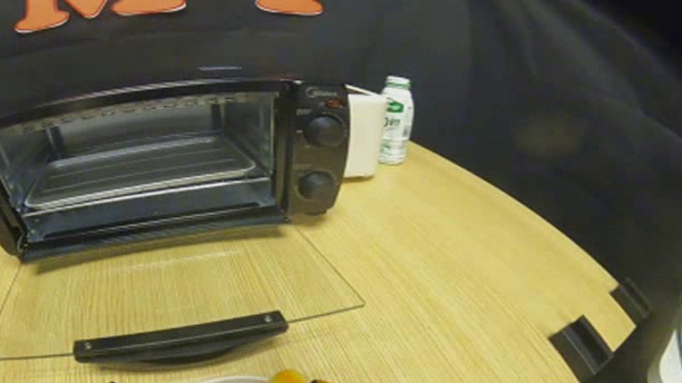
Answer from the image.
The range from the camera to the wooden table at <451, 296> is 0.37 m.
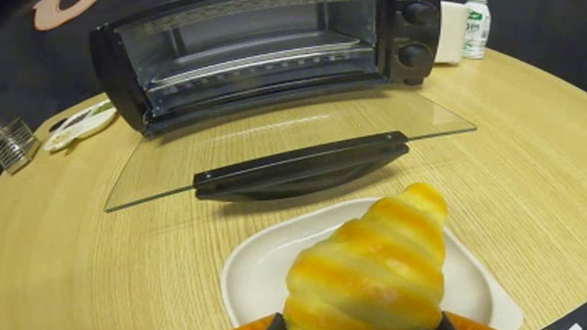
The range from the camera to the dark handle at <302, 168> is 0.21 m.
